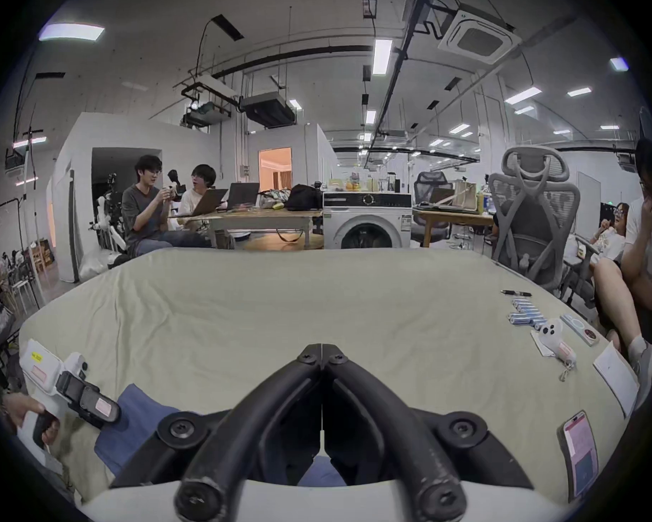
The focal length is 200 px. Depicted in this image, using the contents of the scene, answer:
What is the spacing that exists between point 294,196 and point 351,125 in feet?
24.436

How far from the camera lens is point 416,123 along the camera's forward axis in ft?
21.454

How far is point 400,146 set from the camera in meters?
7.119

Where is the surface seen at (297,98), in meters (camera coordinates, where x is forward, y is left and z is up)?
(5.860, 1.002, 6.014)

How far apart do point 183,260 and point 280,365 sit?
84.2cm

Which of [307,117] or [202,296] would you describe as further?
[307,117]

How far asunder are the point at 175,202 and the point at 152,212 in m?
2.385

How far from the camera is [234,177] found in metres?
5.364

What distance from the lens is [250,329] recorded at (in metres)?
0.385

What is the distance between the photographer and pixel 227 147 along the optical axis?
5047 millimetres

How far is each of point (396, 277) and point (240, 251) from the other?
795 mm

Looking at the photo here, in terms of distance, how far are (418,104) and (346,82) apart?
3027 millimetres

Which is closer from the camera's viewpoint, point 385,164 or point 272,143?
point 272,143

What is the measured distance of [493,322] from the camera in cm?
35.1

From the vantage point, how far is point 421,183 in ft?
7.179

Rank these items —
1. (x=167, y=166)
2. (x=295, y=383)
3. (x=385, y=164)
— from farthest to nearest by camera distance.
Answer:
(x=385, y=164), (x=167, y=166), (x=295, y=383)

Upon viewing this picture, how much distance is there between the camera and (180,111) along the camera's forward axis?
3.675m

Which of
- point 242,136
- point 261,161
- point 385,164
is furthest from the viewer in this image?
point 385,164

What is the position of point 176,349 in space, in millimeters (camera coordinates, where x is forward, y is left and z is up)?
(299, 290, -174)

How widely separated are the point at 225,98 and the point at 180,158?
1954 millimetres

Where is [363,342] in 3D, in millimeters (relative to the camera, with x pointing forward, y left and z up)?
(350, -69, -150)

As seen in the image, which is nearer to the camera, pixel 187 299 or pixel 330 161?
pixel 187 299

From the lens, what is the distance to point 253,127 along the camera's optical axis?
546.2 cm
